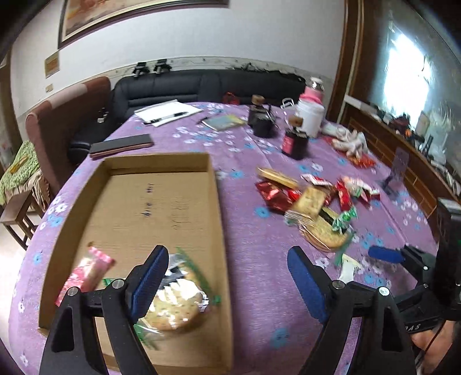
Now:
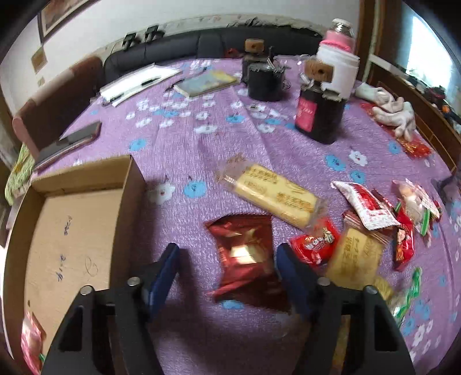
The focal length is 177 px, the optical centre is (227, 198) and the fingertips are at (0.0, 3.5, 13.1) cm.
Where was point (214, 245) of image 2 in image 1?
[257, 193]
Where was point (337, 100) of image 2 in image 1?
[305, 137]
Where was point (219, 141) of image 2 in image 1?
[244, 156]
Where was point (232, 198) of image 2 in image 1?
[257, 178]
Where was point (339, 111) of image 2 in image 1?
[306, 143]
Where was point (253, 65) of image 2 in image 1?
[257, 114]
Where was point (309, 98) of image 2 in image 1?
[290, 136]
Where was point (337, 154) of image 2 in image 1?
[304, 165]
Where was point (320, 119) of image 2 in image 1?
[295, 148]
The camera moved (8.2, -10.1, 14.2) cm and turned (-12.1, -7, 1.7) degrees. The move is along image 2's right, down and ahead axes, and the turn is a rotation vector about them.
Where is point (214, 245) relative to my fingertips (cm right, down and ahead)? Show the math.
In image 1: (257, 193)
Lens distortion: small
Without the rotation = (257, 193) rotated by (12.1, 7, -1.7) degrees = (280, 153)
Shift in y = 153 - 245 = -92 px
Pixels from centre = 153 - 198 = -45 px
Depth = (focal length × move down - pixels from centre × move ahead) / shift = (177 × (-10.1) - (-45) × 14.2) / (-92) = (-1787.7 - (-639)) / (-92) = -1148.7 / (-92) = 12.5 cm
Right of the camera = (x - centre x) × depth / focal length = (214 - 227) × 12.5 / 177 = -0.9 cm
Down from the camera = (y - centre y) × depth / focal length = (245 - 198) × 12.5 / 177 = 3.3 cm
From the fingertips = (right, down, depth) - fingertips = (-0.9, 3.3, 12.5) - (0.0, 3.5, 13.1) = (-0.9, -0.2, -0.6) cm
Between the fingers? yes
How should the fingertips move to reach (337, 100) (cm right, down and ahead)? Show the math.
In image 1: (305, 137)
Lens distortion: too large to triangulate
Depth by eye ≈ 14.0 cm
Right of the camera ≈ 11.7 cm
Down from the camera ≈ -10.4 cm
From the fingertips = (right, down, depth) - fingertips = (11.7, -10.4, 14.0) - (0.0, 3.5, 13.1) = (11.7, -13.9, 0.9) cm
Between the fingers? no
